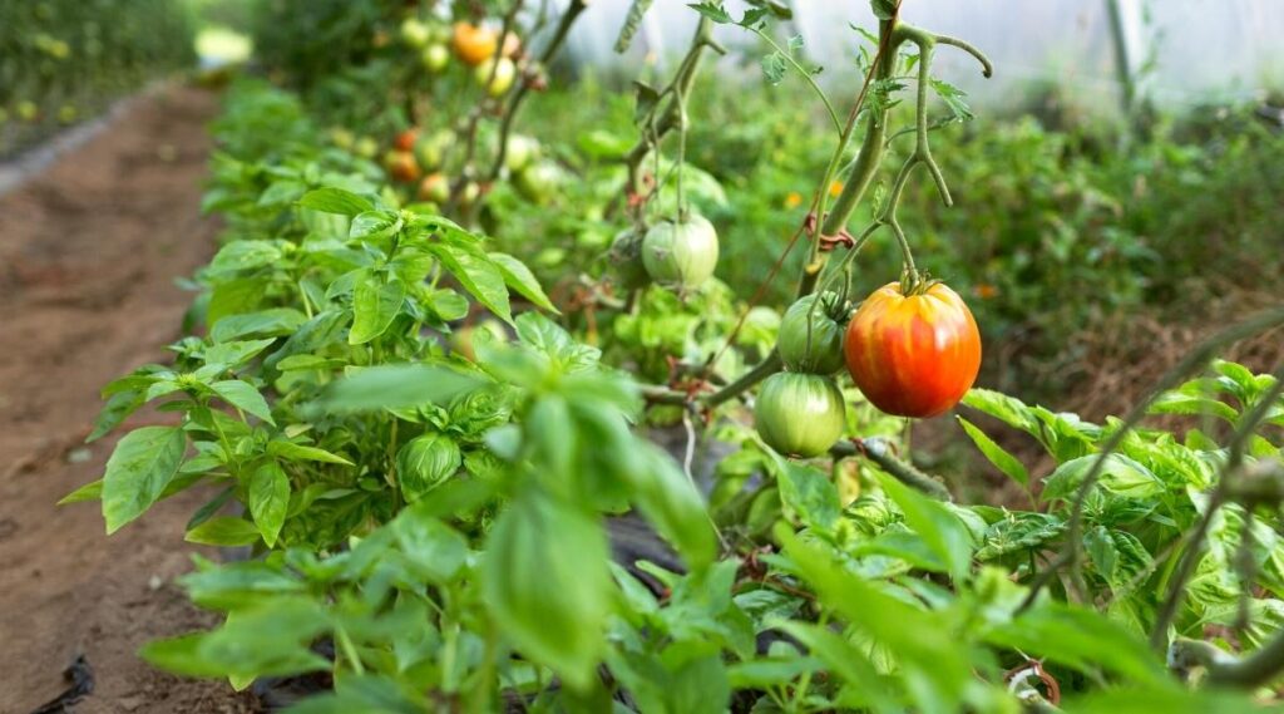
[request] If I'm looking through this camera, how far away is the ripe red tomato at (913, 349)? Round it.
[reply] 0.81 m.
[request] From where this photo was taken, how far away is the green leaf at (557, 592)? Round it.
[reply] 0.53 m.
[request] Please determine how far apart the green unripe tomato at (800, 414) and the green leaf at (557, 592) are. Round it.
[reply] 0.36 m.
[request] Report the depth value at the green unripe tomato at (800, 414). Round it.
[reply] 0.86 m.
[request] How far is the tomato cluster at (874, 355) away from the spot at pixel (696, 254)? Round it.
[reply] 0.26 m.
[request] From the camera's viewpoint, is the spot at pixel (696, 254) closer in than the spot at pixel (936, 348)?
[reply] No.
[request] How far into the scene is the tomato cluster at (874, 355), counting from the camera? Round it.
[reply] 0.82 m.
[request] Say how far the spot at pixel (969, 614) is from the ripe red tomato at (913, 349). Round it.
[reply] 0.23 m.
